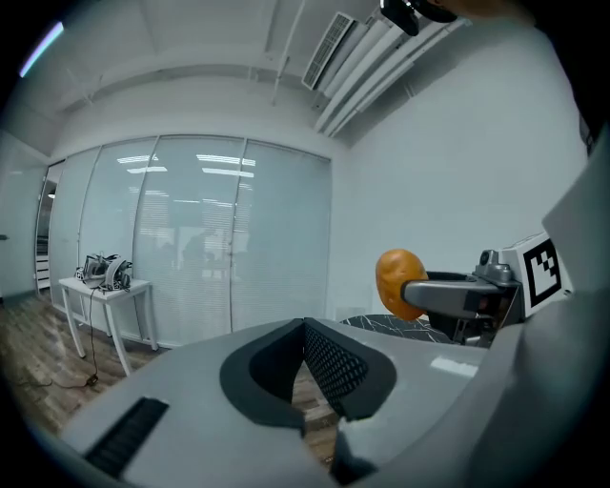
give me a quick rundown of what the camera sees The view is a fisheye shot of a room with pale walls, wood-look flooring and a row of glass panels. A gripper's dark jaws are in the foreground, and to the right another gripper is by a rounded orange object, with a black and white square marker nearby. A small white table with some equipment on it stands on the left.
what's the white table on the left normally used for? Putting things on
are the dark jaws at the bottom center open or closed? Looks like the tips are nearly closed
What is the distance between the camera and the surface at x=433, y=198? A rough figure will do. The depth is 0.8 metres.
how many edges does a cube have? A cube has 12 edges.
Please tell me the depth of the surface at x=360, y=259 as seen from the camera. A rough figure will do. I'd estimate 1.5 metres.
